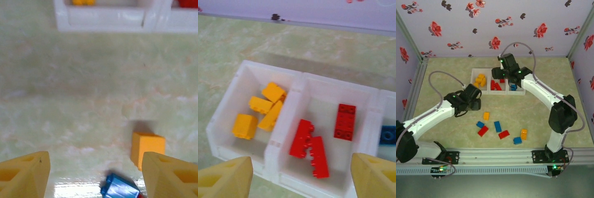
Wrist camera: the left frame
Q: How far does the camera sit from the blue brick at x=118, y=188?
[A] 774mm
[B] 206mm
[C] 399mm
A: B
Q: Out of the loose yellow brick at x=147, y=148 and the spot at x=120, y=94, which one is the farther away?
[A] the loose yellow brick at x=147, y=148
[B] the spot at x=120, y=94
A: B
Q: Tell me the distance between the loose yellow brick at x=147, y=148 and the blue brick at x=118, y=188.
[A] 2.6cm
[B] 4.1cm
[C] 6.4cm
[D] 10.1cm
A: C
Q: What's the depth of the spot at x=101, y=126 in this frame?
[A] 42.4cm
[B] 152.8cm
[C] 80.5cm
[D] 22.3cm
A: D
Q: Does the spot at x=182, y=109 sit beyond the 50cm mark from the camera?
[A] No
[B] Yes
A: A
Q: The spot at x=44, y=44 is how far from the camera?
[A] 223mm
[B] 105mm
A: A
